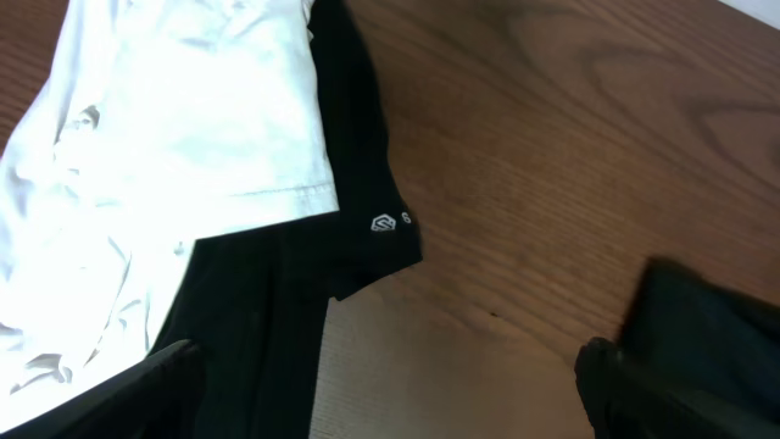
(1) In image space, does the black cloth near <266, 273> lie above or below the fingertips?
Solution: In the camera image, the black cloth near <266, 273> is above the fingertips.
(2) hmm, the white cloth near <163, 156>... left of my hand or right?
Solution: I'd say left.
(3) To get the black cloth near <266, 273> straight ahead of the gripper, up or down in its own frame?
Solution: Go down.
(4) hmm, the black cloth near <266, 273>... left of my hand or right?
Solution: I'd say left.
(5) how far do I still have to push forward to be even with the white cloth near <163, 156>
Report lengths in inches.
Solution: 7.4 inches forward.
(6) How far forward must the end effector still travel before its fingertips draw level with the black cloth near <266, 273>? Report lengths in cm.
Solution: Around 16.6 centimeters forward.
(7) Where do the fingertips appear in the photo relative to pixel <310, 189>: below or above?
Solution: The fingertips appear below pixel <310, 189> in the photo.
